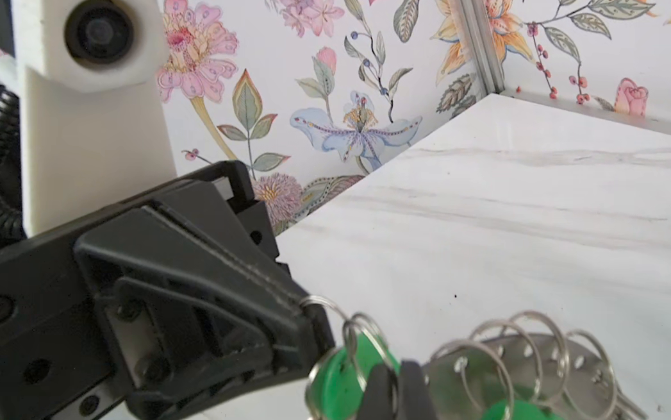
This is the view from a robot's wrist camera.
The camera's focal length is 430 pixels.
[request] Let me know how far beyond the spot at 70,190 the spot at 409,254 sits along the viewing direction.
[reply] 36.6 cm
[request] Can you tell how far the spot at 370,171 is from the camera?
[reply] 77.6 cm
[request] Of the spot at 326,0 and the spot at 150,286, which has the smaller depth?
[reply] the spot at 150,286
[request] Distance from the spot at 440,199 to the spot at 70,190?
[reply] 47.7 cm
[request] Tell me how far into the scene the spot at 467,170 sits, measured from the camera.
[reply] 59.1 cm
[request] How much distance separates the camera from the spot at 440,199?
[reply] 57.2 cm
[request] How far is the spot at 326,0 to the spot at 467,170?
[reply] 32.9 cm
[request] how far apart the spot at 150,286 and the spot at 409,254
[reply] 41.0 cm
